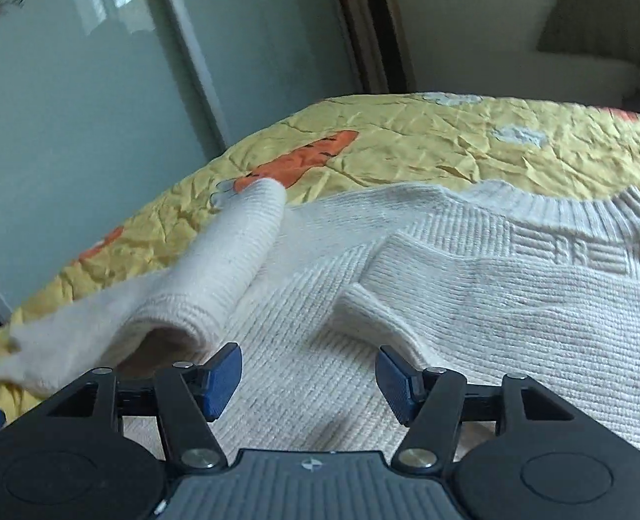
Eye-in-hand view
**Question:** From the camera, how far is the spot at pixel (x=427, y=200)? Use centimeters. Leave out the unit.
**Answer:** 29.1

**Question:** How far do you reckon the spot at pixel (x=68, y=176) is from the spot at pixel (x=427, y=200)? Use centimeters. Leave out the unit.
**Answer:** 72.8

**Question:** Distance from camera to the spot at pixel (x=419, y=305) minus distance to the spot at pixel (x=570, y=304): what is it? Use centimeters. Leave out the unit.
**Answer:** 4.1

